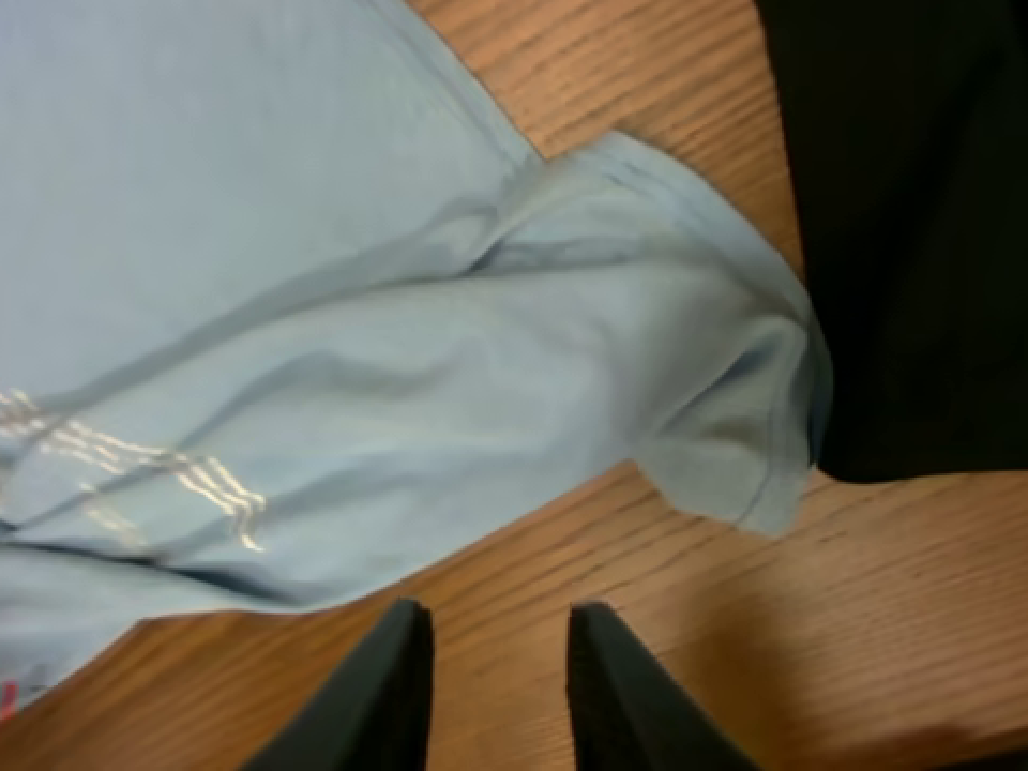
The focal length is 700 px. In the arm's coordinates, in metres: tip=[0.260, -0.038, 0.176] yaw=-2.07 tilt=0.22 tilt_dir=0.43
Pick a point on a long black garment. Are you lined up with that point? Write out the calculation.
Long black garment: pixel (986, 114)
Going straight down, the gripper lands at: (583, 333)
Offset right in the image ≈ 0.120 m
Offset up in the image ≈ 0.078 m
Image right, in the arm's axes = (cos(yaw), sin(yaw)) = (cos(-2.07), sin(-2.07)) = (-0.479, -0.878)
Image up, in the arm's axes = (-sin(yaw), cos(yaw)) = (0.878, -0.479)
Move = offset right × image right + offset up × image up = 0.120 × (-0.479, -0.878) + 0.078 × (0.878, -0.479) = (0.011, -0.143) m
Goal = tip + move = (0.260, -0.038) + (0.011, -0.143) = (0.271, -0.181) m
Distance to move = √(0.011² + (-0.143)²) = 0.143 m
Lined up (within 0.02 m)? 0.143 ≥ 0.02, so no
